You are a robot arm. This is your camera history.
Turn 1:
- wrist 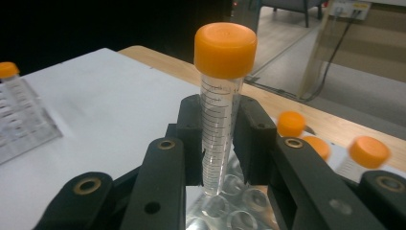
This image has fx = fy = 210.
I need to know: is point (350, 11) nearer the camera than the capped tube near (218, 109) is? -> no
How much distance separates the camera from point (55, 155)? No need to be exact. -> Somewhere near 29 centimetres.
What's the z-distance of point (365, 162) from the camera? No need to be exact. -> Estimated at 14 centimetres.
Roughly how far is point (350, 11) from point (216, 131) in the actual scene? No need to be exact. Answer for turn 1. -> Roughly 141 centimetres.
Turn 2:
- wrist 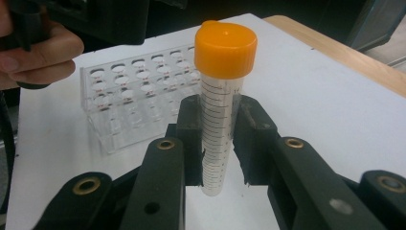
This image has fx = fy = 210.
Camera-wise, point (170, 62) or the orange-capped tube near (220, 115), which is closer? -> The orange-capped tube near (220, 115).
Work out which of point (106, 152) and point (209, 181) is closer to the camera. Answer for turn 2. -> Point (209, 181).
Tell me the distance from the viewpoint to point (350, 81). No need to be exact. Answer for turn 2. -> That's 33 centimetres.
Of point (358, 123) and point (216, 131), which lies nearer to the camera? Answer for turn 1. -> Point (216, 131), by the look of it.
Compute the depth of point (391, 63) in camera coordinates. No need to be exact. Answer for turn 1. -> It's 110 centimetres away.
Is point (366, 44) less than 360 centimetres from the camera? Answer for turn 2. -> yes
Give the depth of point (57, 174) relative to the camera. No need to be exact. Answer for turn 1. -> About 27 centimetres from the camera.
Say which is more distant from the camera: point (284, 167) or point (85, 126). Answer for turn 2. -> Farther: point (85, 126)
